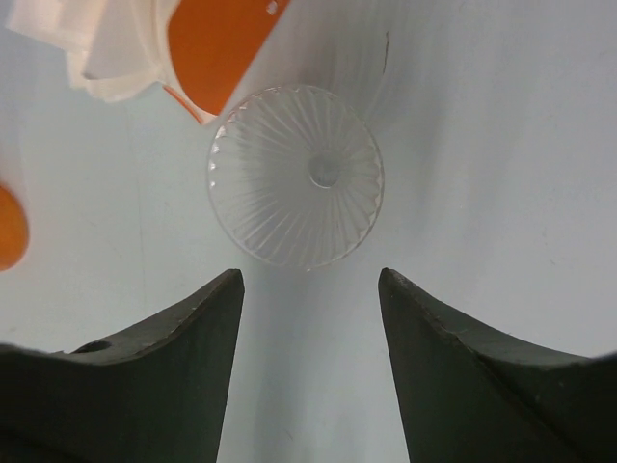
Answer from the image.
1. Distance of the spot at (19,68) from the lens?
about 31.6 centimetres
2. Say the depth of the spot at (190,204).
about 30.2 centimetres
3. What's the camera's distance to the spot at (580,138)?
about 22.4 centimetres
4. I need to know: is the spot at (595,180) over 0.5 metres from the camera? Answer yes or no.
no
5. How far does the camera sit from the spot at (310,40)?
about 25.1 centimetres
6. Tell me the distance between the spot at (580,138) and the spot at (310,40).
about 18.0 centimetres
